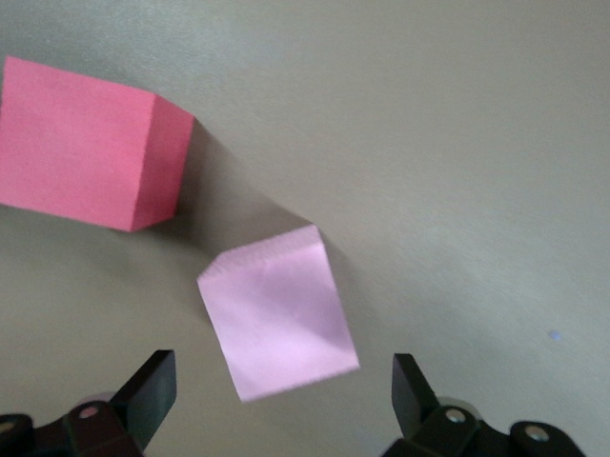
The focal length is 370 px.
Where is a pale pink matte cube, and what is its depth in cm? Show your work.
Location: (278, 310)
Endpoints: (216, 333), (337, 295)
Size in the image = √((337 − 216)² + (333 − 295)²) = 127 px
Physical size ≈ 5.6 cm
Depth = focal length × physical size / size in the image = 370 × 5.6 / 127 = 16.3 cm
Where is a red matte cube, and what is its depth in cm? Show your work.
Location: (87, 144)
Endpoints: (72, 218), (102, 80)
Size in the image = √((102 − 72)² + (218 − 80)²) = 141 px
Physical size ≈ 5.9 cm
Depth = focal length × physical size / size in the image = 370 × 5.9 / 141 = 15.5 cm
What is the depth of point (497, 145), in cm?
21.8
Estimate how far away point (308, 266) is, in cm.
16.0
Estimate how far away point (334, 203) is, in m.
0.220
